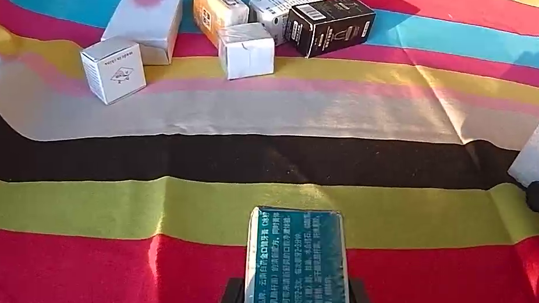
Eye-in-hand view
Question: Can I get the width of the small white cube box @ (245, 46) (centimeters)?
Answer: 4.5 centimeters

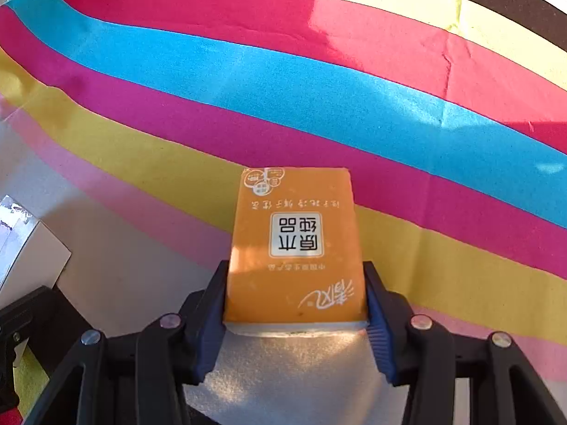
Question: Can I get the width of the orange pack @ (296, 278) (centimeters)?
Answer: 4.9 centimeters

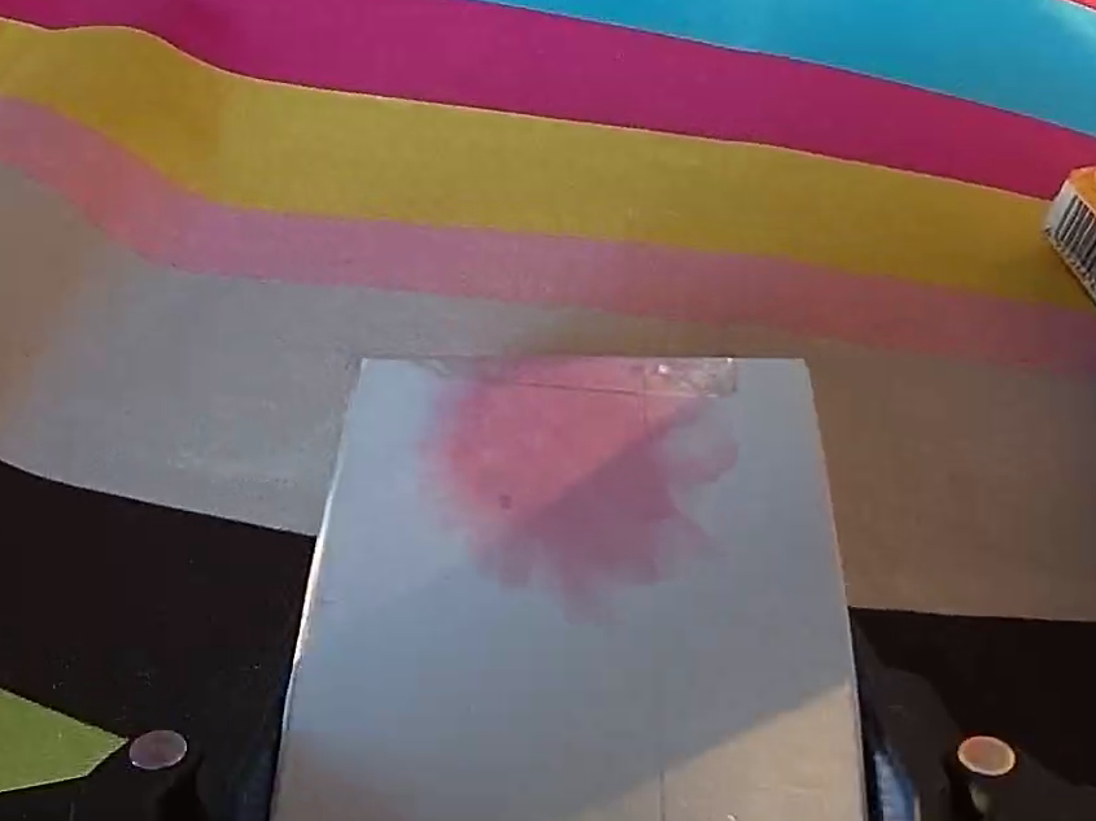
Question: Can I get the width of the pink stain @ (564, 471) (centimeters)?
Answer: 3.7 centimeters

